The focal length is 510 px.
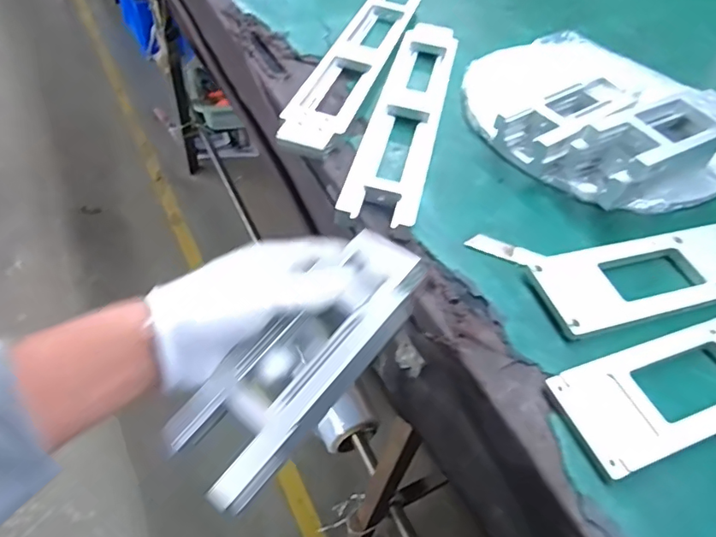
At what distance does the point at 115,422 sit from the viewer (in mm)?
1005

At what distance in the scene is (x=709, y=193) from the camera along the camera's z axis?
55.8 cm

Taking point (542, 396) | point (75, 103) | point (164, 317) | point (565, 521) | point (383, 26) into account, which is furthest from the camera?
point (75, 103)

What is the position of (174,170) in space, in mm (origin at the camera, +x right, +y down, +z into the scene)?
(-536, -285, 1497)

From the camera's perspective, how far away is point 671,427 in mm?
369

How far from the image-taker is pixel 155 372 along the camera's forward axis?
1.059 feet

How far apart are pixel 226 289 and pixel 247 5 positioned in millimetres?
596

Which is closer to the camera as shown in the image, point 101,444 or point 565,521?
point 565,521

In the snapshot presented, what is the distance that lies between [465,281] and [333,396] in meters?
0.195

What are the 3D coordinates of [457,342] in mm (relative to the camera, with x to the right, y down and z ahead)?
(81, 61, 420)

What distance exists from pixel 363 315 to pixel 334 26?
1.778 feet

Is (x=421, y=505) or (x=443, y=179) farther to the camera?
(x=421, y=505)

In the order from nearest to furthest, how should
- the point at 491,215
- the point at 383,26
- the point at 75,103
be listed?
1. the point at 491,215
2. the point at 383,26
3. the point at 75,103

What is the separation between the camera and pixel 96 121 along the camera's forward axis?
5.978 feet

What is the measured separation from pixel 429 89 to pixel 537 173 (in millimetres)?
185

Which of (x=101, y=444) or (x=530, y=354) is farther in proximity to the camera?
(x=101, y=444)

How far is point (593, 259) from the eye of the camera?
0.473 meters

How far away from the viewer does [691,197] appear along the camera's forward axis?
1.808ft

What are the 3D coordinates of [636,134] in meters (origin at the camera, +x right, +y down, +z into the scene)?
(0.271, -0.131, 0.502)

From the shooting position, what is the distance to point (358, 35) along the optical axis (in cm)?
69.6

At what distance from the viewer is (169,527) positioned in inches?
36.64

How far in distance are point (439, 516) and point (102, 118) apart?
1.689 meters

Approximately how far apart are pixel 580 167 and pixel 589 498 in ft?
1.096
